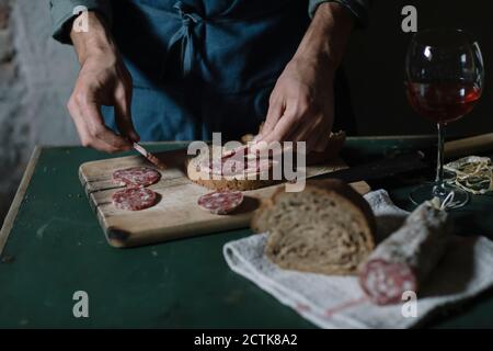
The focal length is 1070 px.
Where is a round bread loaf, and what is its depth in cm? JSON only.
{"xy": [318, 228], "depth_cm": 120.8}
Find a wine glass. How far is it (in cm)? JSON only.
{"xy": [444, 92], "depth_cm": 133.7}
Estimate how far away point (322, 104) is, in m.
1.446
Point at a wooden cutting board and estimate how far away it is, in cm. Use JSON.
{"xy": [171, 202], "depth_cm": 141.0}
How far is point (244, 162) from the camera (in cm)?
147.9
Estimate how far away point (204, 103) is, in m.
1.681
